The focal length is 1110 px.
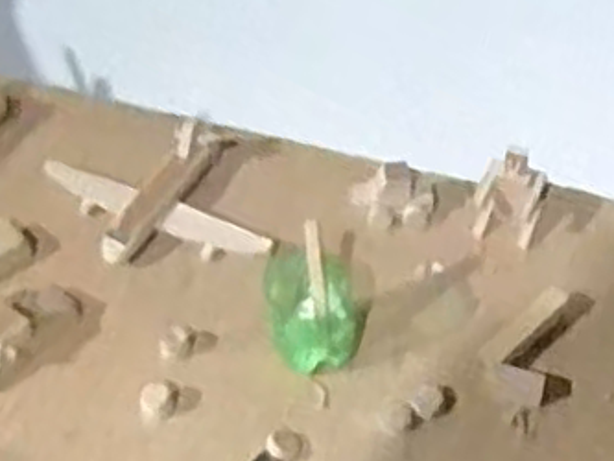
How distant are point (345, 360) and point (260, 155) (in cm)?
20.1

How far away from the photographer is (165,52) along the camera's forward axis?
1.358m

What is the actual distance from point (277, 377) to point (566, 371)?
0.195m

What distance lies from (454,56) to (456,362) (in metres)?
0.688

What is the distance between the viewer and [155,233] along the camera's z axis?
0.841 meters

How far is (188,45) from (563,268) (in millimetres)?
703

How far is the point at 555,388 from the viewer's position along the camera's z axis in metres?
0.726

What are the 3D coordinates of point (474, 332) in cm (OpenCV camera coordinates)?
(11.7, 7.1, 76.3)

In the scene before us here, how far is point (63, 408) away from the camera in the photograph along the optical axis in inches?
29.82

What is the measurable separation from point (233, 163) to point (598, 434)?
13.78 inches

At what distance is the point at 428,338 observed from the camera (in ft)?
2.506

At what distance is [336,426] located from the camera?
28.58 inches

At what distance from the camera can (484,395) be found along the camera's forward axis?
72.6cm

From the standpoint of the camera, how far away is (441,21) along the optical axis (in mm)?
1346

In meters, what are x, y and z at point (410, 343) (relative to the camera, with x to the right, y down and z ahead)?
(0.072, 0.078, 0.763)

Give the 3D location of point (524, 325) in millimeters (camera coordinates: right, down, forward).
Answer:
(149, 65, 751)

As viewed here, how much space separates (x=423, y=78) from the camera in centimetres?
137.0
